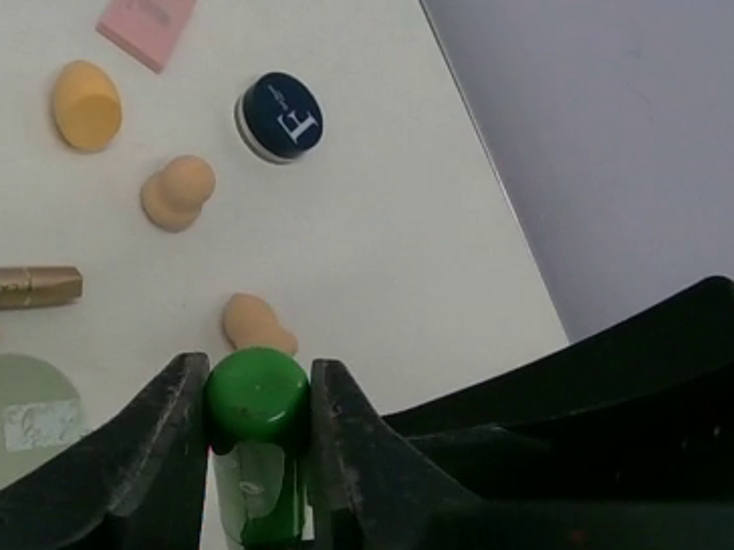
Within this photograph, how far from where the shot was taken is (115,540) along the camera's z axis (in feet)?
0.229

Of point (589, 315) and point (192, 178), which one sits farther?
point (589, 315)

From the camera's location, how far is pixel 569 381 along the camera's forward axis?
17.8 cm

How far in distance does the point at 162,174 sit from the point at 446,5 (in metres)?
0.468

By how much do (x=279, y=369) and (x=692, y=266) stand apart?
675 mm

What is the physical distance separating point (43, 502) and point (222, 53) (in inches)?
21.39

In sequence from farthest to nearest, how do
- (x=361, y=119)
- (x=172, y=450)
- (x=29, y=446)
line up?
(x=361, y=119)
(x=29, y=446)
(x=172, y=450)

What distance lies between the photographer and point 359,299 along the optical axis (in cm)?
59.7

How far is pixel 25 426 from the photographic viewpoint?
37.4cm

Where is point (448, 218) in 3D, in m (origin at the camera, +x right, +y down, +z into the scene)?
(0.070, -0.049, 0.701)

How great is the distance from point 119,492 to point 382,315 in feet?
1.731

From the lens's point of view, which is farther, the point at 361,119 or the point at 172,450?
the point at 361,119

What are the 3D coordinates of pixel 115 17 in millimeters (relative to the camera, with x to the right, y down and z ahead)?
(-168, -173, 514)

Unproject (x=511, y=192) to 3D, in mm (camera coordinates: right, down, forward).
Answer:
(147, -85, 834)

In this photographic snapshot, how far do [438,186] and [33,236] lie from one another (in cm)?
37.5

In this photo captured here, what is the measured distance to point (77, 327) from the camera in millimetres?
437

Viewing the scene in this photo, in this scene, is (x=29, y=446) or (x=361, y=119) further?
(x=361, y=119)

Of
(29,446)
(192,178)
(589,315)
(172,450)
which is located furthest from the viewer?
(589,315)

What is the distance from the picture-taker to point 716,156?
703 millimetres

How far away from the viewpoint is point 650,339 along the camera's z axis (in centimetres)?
17.8

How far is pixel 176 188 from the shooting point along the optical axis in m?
0.467

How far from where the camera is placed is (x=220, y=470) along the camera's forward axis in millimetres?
143

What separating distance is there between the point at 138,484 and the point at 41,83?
44.6 centimetres
